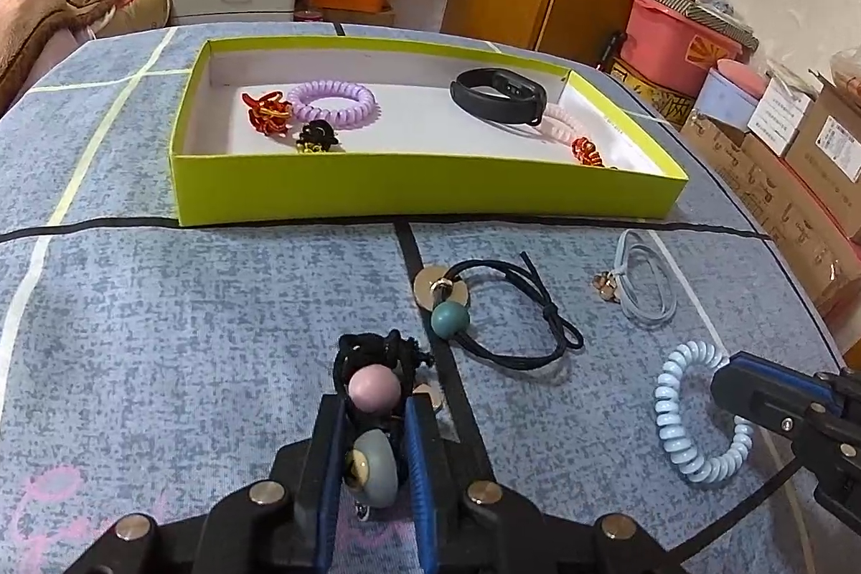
Is the pink bead at 373,387 farther from the camera than the green box, or is it the other way around?
The green box.

Determine the distance from the pink bead at 373,387 to the green box at 222,183. (Unit: cm) Round it.
Roughly 9 centimetres.

